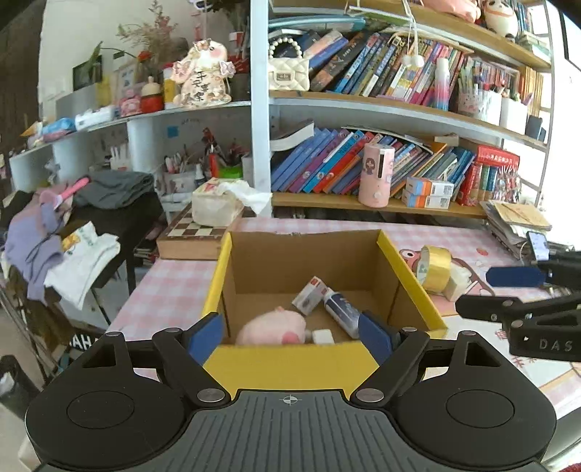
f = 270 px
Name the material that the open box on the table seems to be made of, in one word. Cardboard
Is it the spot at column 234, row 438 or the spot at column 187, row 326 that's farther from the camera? The spot at column 187, row 326 is farther.
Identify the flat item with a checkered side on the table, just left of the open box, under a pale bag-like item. It is a chessboard box.
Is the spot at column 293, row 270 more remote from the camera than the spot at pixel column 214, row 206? no
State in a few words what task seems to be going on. Packing or unpacking a box
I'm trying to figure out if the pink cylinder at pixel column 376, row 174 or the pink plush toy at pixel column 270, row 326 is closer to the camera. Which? The pink plush toy is nearer.
